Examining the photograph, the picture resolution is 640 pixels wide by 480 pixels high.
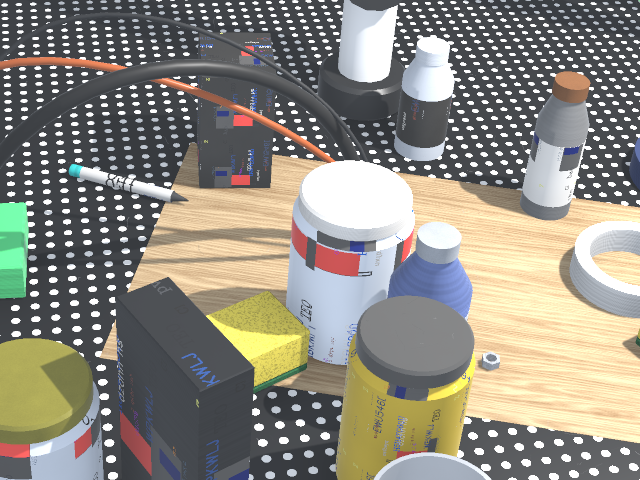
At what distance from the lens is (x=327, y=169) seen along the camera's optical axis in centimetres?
92.7

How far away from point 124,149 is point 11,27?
259 mm

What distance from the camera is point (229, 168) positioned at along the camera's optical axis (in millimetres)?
1116

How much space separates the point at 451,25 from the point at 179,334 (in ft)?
2.554

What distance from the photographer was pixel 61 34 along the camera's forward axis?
52.19 inches

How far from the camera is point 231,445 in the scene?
2.396ft

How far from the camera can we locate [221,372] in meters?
0.697

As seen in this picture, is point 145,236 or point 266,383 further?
point 145,236

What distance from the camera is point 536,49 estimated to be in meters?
1.374

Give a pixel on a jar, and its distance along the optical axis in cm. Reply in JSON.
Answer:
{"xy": [345, 249], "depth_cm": 88.5}

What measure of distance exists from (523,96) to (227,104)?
46.3 centimetres

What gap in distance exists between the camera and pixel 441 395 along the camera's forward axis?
0.777 metres

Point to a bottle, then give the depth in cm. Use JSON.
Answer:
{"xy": [425, 102], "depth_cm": 114.7}

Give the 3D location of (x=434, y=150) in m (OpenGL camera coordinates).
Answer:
(0.108, 0.084, -1.183)

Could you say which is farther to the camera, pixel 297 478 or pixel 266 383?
pixel 266 383

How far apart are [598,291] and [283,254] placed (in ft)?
0.860

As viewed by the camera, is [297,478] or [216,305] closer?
[297,478]

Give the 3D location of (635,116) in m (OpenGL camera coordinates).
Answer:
(0.320, 0.125, -1.278)

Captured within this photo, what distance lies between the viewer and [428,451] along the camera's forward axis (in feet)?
2.641
